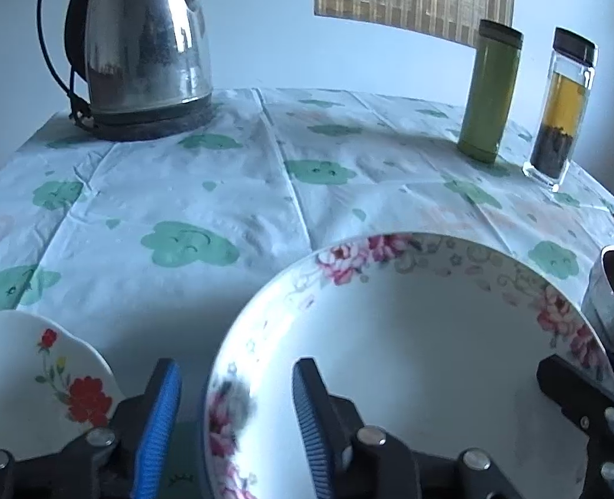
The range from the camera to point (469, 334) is 7 inches.
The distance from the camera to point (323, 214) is 11 inches.
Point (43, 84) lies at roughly 50 inches from the camera.
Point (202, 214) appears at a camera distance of 10 inches.
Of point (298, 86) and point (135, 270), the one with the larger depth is point (298, 86).
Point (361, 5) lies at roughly 57 inches from the camera.
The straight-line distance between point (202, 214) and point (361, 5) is 68 inches.
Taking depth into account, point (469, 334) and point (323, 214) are 5 inches apart.
